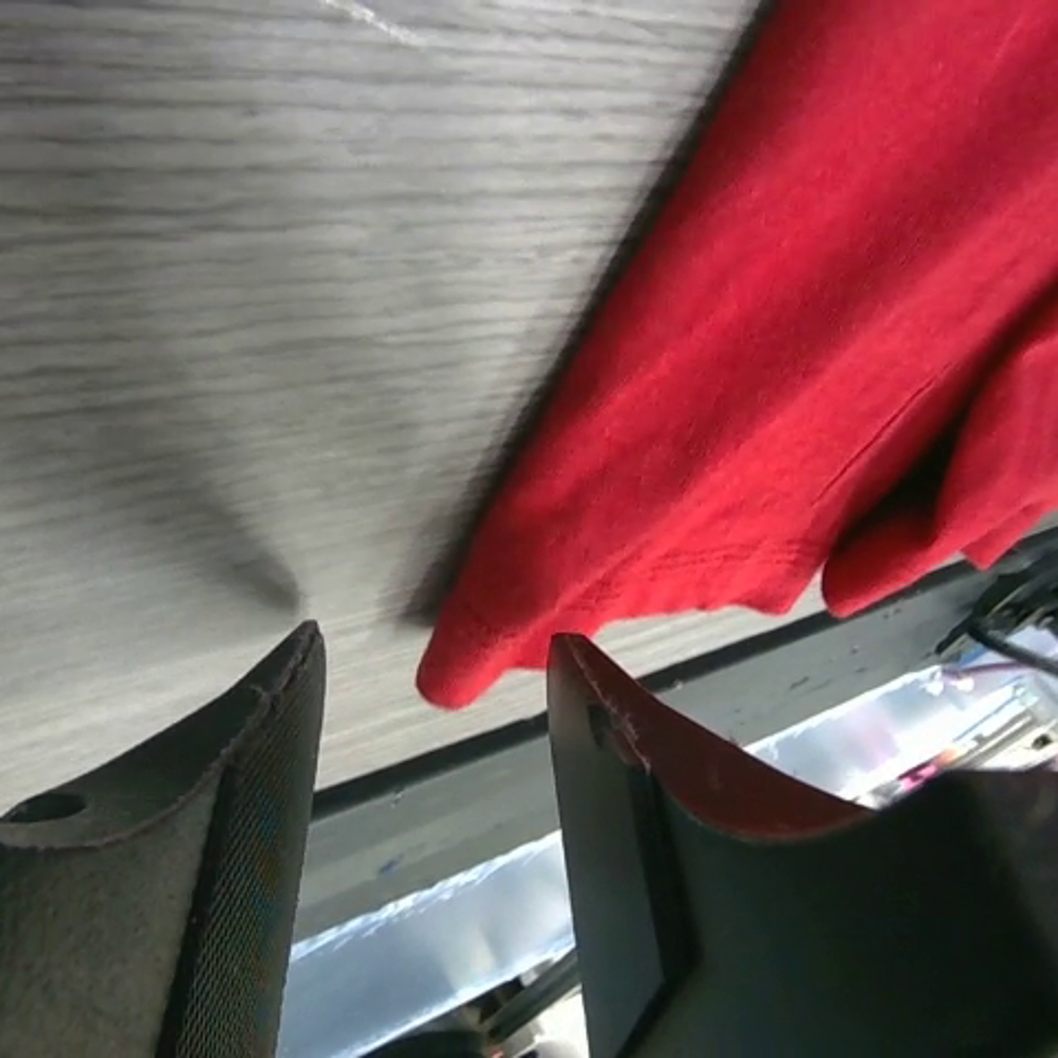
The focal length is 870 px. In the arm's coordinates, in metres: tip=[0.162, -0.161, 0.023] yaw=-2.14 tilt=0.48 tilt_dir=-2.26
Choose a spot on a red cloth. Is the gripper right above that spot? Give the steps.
Red cloth: pixel (946, 318)
Where the gripper would land: (403, 576)
Error right in the picture ≈ 0.111 m
Error up in the picture ≈ 0.026 m
Picture right, in the arm's axes = (cos(yaw), sin(yaw)) = (cos(-2.14), sin(-2.14)) = (-0.539, -0.842)
Picture up, in the arm's axes = (-sin(yaw), cos(yaw)) = (0.842, -0.539)
Move = error right × picture right + error up × picture up = 0.111 × (-0.539, -0.842) + 0.026 × (0.842, -0.539) = (-0.038, -0.107) m
New position = tip + move = (0.162, -0.161) + (-0.038, -0.107) = (0.124, -0.268) m
Distance to move = √((-0.038)² + (-0.107)²) = 0.114 m
Lined up (within 0.02 m)? 0.114 ≥ 0.02, so no
